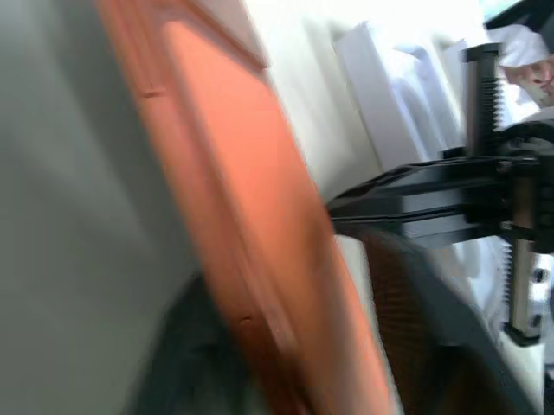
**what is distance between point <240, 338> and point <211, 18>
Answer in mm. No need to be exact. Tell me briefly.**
Around 91 mm, point to point.

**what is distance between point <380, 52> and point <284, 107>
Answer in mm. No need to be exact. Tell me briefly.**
Around 90 mm, point to point.

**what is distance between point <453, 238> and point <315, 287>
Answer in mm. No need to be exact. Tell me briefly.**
Around 69 mm, point to point.

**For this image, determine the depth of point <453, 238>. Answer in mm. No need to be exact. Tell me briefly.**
Somewhere near 132 mm.

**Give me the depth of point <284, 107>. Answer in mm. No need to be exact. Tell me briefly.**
About 141 mm from the camera.

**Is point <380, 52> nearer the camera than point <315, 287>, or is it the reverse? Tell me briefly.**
Point <315, 287>.

